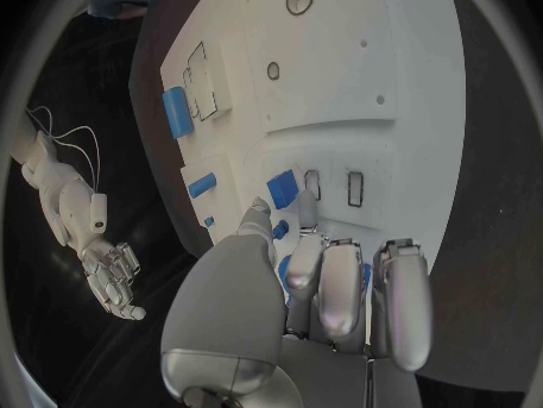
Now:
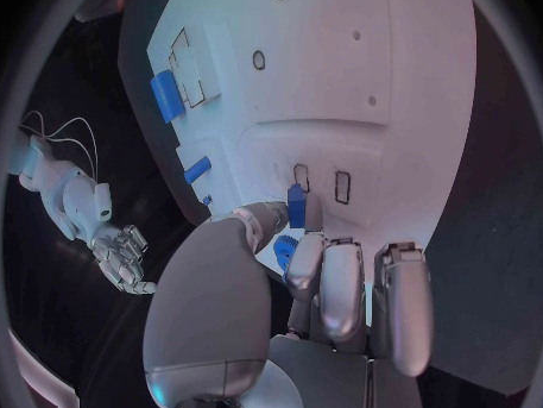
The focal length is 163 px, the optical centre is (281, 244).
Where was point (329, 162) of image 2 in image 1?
[342, 164]
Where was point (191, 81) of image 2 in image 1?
[204, 94]
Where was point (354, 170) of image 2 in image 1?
[367, 169]
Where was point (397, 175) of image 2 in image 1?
[407, 170]
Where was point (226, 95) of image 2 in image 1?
[237, 110]
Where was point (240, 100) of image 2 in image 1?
[251, 113]
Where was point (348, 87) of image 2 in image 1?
[358, 89]
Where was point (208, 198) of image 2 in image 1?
[210, 219]
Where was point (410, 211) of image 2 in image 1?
[422, 206]
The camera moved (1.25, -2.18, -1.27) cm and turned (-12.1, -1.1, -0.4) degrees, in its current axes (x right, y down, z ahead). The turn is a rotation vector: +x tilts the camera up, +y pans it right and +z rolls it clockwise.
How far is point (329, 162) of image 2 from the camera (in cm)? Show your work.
In image 1: (342, 164)
Lens distortion: too large to triangulate
Depth: about 11.3 cm
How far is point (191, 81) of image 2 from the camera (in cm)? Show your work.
In image 1: (204, 94)
Lens distortion: too large to triangulate
Depth: about 11.8 cm
